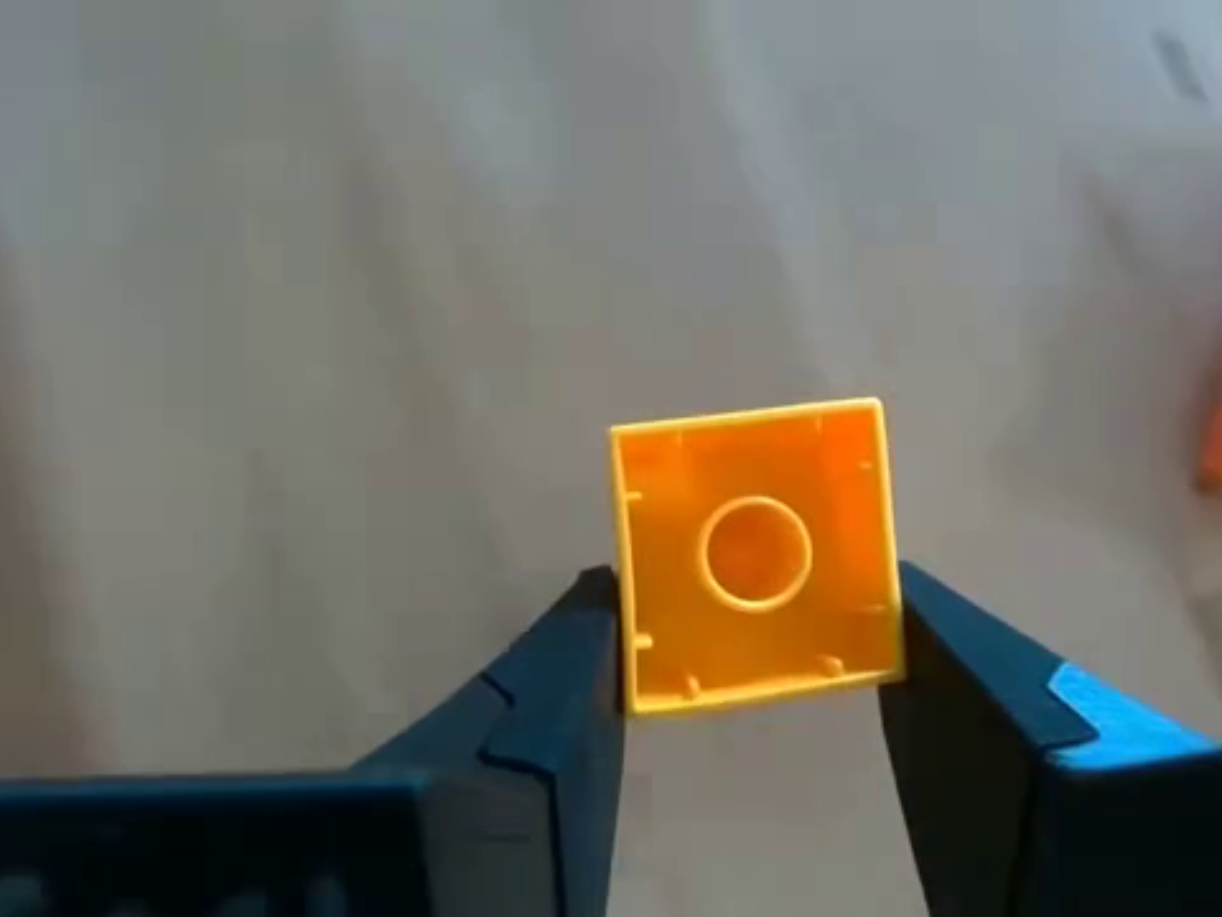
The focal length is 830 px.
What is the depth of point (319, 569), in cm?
14.2
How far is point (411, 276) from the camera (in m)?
0.147
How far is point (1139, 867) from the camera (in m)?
0.051
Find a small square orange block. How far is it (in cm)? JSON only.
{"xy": [757, 554], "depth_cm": 9.1}
